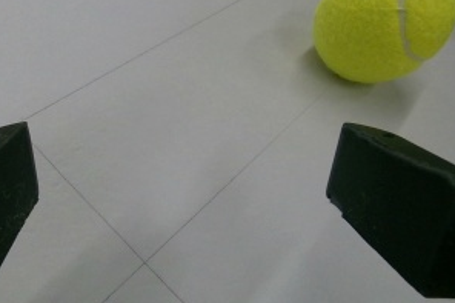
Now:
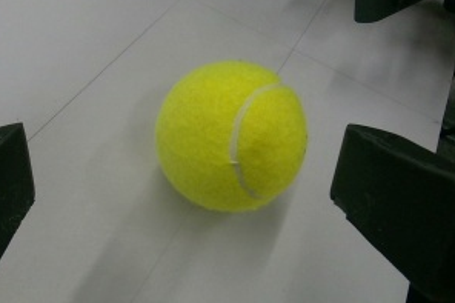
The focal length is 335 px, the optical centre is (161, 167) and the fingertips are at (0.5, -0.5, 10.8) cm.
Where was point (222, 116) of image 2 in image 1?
out of view
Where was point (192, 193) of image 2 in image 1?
[350, 46]
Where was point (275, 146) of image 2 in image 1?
[439, 0]
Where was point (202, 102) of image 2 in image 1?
out of view
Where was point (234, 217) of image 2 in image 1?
[372, 92]
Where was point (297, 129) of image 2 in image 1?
out of view
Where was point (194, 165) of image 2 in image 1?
[361, 14]
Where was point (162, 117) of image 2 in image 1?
out of view
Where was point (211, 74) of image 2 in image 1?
out of view
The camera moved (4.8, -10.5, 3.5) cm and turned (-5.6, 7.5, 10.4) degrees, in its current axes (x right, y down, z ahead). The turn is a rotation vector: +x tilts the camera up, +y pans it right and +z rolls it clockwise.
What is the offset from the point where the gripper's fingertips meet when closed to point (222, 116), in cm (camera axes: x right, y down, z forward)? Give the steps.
Same point in image 1: out of view, so can't triangulate
Estimated depth ≈ 12.3 cm
Right of the camera = (x - centre x) · depth / focal length = (222 - 161) · 12.3 / 335 = 2.2 cm
Down from the camera = (y - centre y) · depth / focal length = (116 - 167) · 12.3 / 335 = -1.9 cm
Offset = (right, down, depth) - fingertips = (2.2, -1.9, 12.3) - (0.5, -0.5, 10.8) = (1.7, -1.4, 1.5) cm
Between the fingers? no
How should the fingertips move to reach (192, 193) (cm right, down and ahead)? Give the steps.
Same point in image 1: (350, 46)
Lens distortion: small
Without the rotation = (350, 46) rotated by (5.6, -7.5, -10.4) degrees = (276, -12)
Disparity in y = -12 - 193 = -205 px
Pixels from centre = -12 - 167 = -179 px
Depth = (focal length · move down - pixels from centre · move ahead) / disparity = (335 · (-10.5) - (-179) · 3.5) / (-205) = (-3517.5 - (-626.5)) / (-205) = -2891 / (-205) = 14.1 cm
Right of the camera = (x - centre x) · depth / focal length = (192 - 161) · 14.1 / 335 = 1.3 cm
Down from the camera = (y - centre y) · depth / focal length = (193 - 167) · 14.1 / 335 = 1.1 cm
Offset = (right, down, depth) - fingertips = (1.3, 1.1, 14.1) - (0.5, -0.5, 10.8) = (0.8, 1.6, 3.3) cm
Between the fingers? no
